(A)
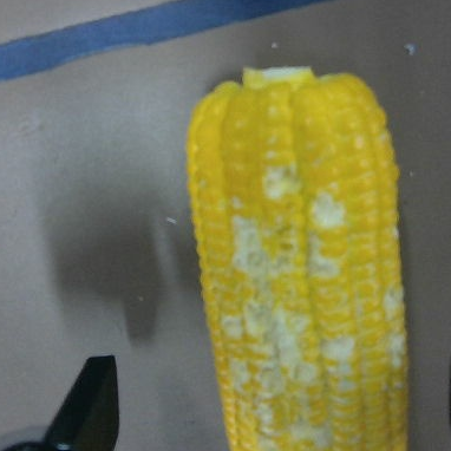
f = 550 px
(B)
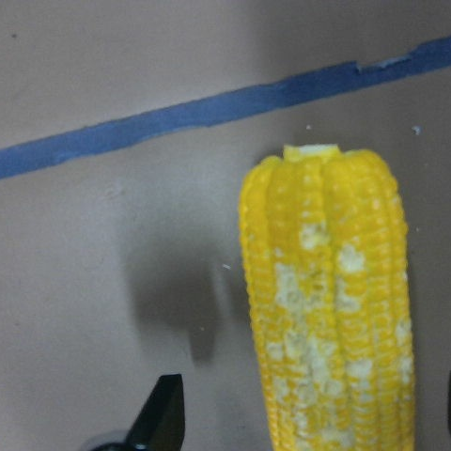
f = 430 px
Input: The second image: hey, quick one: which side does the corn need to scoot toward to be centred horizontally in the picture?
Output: left
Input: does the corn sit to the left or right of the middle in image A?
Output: right
